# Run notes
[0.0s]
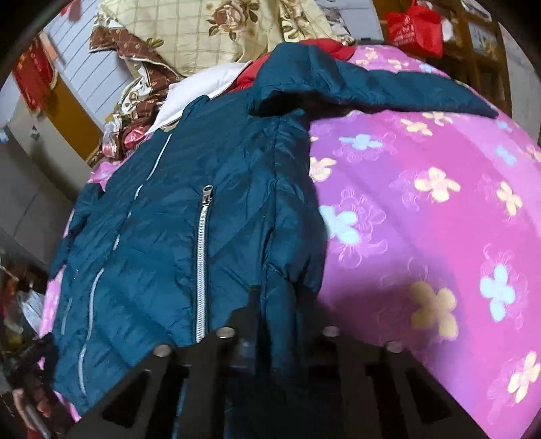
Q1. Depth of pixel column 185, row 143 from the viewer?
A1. 32.9 centimetres

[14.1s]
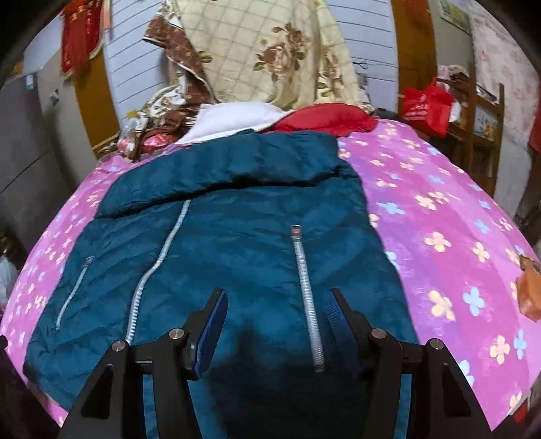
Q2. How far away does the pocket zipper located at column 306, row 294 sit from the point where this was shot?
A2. 18.4 centimetres

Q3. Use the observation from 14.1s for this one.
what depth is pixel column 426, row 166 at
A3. 41.5 centimetres

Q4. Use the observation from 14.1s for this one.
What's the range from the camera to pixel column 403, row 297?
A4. 15.6 centimetres

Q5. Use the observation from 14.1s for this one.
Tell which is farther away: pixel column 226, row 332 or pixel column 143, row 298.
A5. Pixel column 143, row 298

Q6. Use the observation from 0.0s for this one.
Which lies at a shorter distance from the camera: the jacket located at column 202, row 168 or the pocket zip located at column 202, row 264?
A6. The pocket zip

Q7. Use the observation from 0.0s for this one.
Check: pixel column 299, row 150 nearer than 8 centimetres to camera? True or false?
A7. False

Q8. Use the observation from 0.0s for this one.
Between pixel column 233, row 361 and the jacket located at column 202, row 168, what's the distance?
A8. 22.3 centimetres

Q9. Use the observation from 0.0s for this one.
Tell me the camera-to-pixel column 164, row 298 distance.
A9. 15.2 centimetres

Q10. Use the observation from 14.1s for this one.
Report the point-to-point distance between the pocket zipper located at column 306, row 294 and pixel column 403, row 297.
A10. 9.2 centimetres

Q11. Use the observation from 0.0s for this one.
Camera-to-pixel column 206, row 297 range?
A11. 14.2 centimetres

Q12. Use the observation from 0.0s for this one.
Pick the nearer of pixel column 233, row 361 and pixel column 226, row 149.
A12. Pixel column 233, row 361

